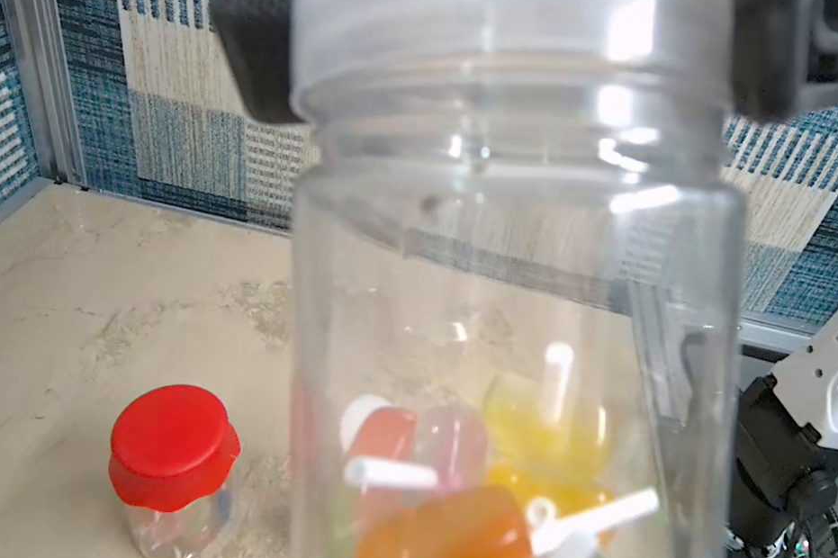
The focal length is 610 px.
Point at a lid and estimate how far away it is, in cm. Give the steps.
Location: (175, 438)
Edges: (145, 393), (192, 500)
Size in pixels = √((192 - 145)² + (500 - 393)²) = 117 px
Actual size ≈ 7.0 cm
Distance from the camera = focal length · actual size / size in pixels = 610 · 7.0 / 117 = 36.5 cm
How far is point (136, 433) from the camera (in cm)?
36.2
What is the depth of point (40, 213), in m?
0.632
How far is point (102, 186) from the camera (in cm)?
74.1
